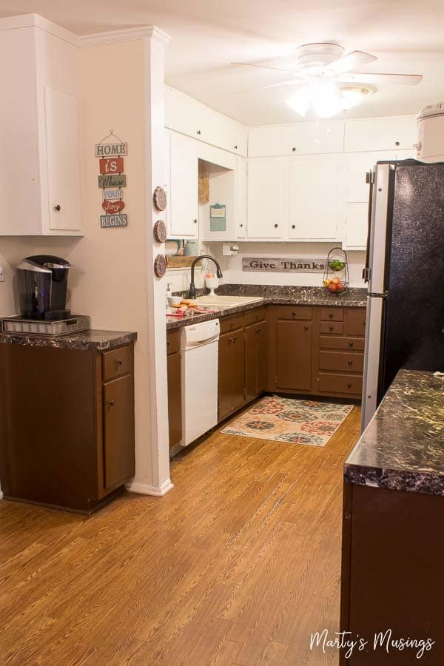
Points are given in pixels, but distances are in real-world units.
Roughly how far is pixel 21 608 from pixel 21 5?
2.57 m

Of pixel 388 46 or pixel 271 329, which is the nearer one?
pixel 388 46

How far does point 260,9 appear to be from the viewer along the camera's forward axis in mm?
2848

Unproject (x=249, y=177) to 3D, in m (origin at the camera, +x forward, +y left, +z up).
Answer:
(5.78, -0.26, 1.46)

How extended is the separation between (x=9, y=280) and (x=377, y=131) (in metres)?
3.51

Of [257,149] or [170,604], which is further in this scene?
[257,149]

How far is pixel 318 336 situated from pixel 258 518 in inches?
96.6

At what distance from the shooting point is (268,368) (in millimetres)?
5539

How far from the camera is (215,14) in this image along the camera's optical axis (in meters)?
2.90

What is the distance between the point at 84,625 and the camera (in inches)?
88.6

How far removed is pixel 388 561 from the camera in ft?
4.24

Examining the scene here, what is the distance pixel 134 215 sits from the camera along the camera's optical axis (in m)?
3.29

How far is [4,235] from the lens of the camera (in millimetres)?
3203

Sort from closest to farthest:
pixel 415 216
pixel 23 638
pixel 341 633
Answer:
pixel 341 633 < pixel 23 638 < pixel 415 216

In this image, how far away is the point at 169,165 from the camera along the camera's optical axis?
432 cm

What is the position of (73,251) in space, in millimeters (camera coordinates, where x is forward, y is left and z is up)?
(3451, 828, 452)

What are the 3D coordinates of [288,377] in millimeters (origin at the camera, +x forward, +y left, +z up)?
(5488, -588, -397)

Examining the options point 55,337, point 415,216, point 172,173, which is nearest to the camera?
point 415,216

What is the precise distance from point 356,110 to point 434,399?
149 inches

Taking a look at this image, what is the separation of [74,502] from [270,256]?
140 inches

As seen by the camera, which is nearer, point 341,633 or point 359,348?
point 341,633

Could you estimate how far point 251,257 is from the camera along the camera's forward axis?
241 inches

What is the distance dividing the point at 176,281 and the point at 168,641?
3277mm
